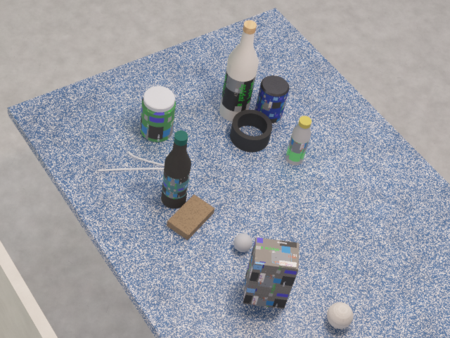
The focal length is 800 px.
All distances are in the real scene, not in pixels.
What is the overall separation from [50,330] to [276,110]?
0.972 metres

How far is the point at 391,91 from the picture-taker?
11.570 feet

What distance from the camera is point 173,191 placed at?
1.842 meters

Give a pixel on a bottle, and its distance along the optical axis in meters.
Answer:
(299, 141), 1.951 meters

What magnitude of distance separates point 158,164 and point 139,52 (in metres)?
1.614

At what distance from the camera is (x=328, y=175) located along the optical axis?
2014mm

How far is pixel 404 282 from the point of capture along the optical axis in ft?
6.050

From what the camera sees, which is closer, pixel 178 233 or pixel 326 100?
pixel 178 233

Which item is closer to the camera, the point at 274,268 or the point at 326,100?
the point at 274,268

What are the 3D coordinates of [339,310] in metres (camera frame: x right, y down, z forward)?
(0.244, 0.301, 1.715)

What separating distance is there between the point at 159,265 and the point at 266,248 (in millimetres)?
275

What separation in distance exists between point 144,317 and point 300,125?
58.5 cm

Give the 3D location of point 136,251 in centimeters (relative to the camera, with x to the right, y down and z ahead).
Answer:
(-20.0, 18.6, 180.8)

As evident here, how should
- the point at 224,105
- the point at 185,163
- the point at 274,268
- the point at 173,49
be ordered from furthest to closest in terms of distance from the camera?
the point at 173,49 → the point at 224,105 → the point at 185,163 → the point at 274,268

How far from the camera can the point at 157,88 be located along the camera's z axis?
1.955 m

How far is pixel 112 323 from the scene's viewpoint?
105.44 inches

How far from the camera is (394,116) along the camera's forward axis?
343.5cm

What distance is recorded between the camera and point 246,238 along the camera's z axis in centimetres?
181.6
